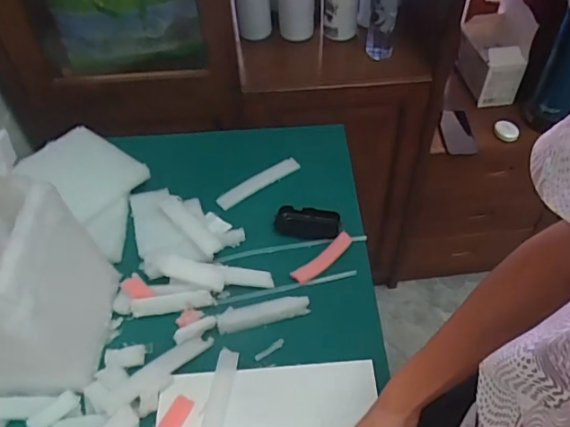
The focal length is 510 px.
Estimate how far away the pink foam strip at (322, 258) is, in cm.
83.3
